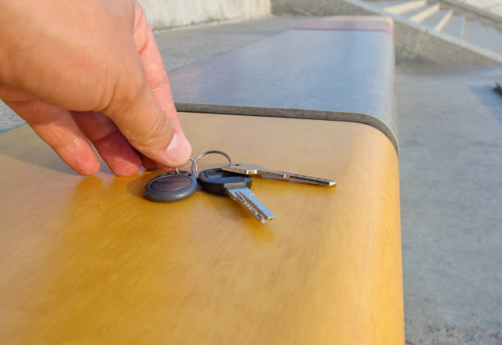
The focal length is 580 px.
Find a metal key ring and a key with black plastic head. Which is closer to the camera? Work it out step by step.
Metal key ring: at (208, 153), depth ≈ 38.6 cm
Key with black plastic head: at (235, 190), depth ≈ 33.1 cm
Depths: 33.1 < 38.6
Closer: key with black plastic head
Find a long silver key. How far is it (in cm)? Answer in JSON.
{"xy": [276, 174], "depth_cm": 35.1}
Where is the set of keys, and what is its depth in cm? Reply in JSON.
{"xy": [221, 183], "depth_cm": 33.7}
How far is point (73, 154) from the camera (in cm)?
35.2
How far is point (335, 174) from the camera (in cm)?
36.7
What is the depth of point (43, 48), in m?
0.263
